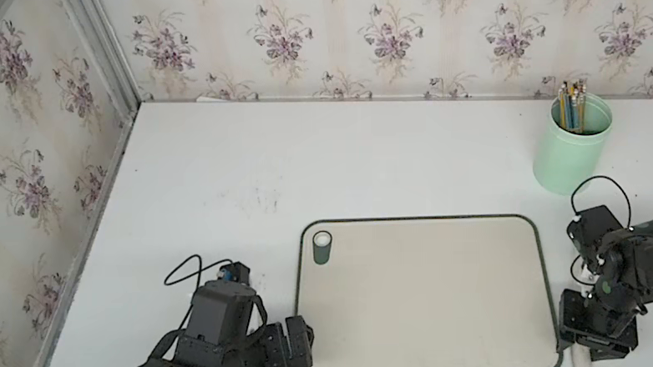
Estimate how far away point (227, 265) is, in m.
0.766
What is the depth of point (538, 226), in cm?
104.6
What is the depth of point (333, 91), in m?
1.253
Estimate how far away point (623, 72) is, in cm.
124.2
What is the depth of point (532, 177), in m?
1.112
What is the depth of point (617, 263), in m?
0.698
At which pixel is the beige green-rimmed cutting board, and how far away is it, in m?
(416, 299), 0.945 m
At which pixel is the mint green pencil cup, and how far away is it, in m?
(573, 143), 0.988 m
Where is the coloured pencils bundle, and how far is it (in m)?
(571, 97), 0.995 m
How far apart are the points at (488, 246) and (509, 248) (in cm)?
3.6
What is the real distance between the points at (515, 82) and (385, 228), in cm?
43.6
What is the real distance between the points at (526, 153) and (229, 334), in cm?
67.0
